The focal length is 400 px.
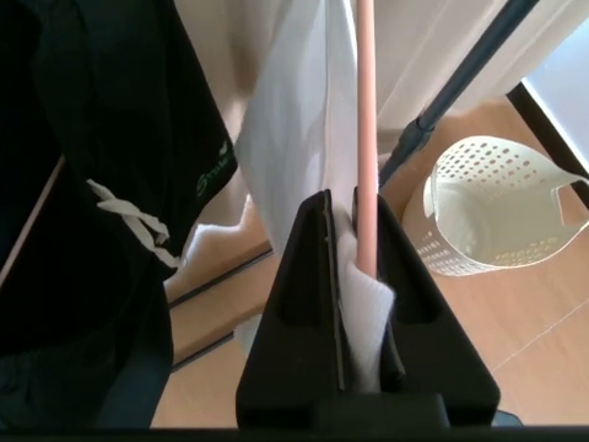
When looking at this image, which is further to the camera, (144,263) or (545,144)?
(545,144)

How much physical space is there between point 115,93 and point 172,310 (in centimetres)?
104.4

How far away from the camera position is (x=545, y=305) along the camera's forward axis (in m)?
1.30

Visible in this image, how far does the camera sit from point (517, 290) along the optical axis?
1.31m

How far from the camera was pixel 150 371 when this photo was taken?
468mm

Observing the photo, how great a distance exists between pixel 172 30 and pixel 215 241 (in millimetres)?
977

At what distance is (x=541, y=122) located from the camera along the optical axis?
1.42 metres

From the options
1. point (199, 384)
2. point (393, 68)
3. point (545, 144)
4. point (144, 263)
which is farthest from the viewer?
point (545, 144)

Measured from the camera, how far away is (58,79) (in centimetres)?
21.6

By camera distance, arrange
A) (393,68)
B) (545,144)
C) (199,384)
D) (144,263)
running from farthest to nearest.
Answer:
1. (545,144)
2. (199,384)
3. (393,68)
4. (144,263)

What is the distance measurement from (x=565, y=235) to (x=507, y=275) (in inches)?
13.52

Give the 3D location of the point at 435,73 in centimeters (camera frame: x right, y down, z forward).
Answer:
(32.5, -34.2, 89.7)

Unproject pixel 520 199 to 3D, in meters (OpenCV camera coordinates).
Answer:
(0.700, -0.067, 1.189)

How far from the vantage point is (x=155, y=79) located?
11.30 inches

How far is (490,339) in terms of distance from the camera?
126.0 centimetres

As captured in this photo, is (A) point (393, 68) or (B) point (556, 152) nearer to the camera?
(A) point (393, 68)

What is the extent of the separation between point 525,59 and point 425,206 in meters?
0.63

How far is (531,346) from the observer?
126.0 centimetres

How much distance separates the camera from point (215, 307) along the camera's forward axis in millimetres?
1219

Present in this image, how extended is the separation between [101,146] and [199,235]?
3.404 ft

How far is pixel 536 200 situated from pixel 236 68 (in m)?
0.97

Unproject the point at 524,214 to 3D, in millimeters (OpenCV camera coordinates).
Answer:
(705, -21, 1176)

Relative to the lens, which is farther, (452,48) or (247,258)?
(247,258)
